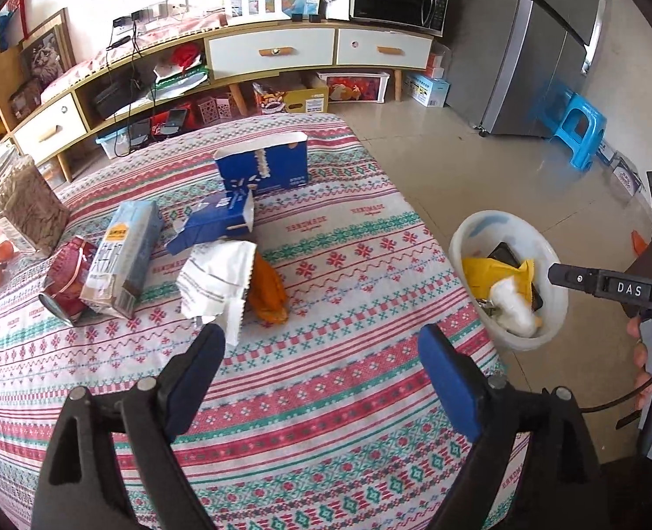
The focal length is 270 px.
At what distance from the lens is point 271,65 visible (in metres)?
0.782

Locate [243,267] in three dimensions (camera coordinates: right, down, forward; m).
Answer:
(-0.056, 0.002, 0.177)

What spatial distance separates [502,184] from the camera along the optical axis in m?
0.851

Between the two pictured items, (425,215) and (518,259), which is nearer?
(518,259)

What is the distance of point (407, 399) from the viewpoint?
0.178 metres

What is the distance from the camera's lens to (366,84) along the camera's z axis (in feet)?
3.327

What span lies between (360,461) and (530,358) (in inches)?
24.03

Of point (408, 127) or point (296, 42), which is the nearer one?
point (296, 42)

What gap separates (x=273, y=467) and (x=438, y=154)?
3.439 feet

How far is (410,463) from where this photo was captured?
150 mm

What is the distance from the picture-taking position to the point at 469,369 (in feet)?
0.251

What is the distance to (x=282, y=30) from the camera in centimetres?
67.2

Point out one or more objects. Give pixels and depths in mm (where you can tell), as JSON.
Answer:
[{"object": "milk carton", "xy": [122, 256], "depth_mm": 190}, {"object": "grey fridge", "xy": [529, 58]}, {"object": "white-and-orange wrapper", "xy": [227, 277], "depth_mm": 180}, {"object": "long TV cabinet", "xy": [244, 58], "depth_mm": 721}, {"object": "blue carton", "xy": [262, 168], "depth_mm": 253}, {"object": "red can", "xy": [65, 282]}]

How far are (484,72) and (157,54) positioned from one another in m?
1.392

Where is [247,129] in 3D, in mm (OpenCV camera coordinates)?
(-115, -198, 350)

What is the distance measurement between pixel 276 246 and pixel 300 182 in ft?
0.275

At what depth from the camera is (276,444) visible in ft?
0.515

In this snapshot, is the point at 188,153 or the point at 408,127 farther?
the point at 408,127
